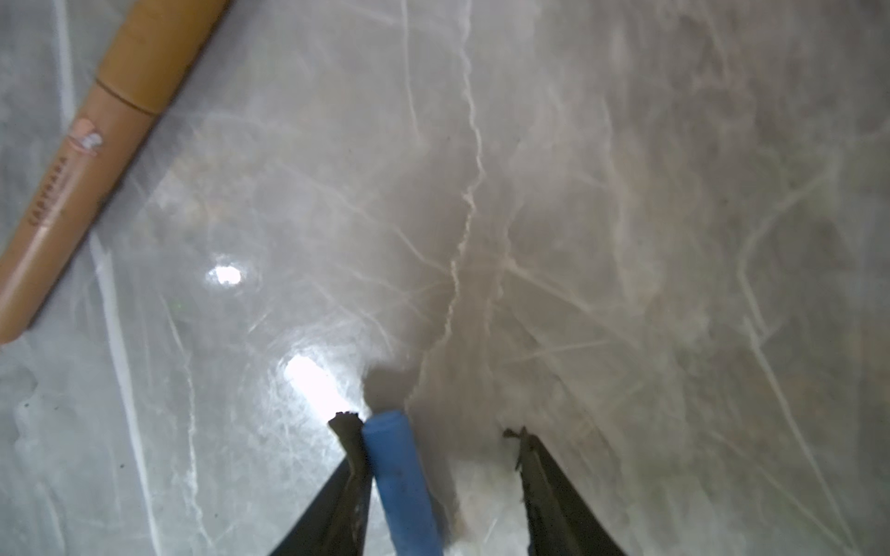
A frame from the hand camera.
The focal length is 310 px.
* **forward end effector travel left to the brown pen seen at column 82, row 158:** 0.9 inches
* **left-right and up-down from the gripper axis to the brown pen seen at column 82, row 158:** left: 3.6 inches, up: 3.0 inches
* **left/right shift for the blue cap seen at column 399, row 476:** left: 0.5 inches
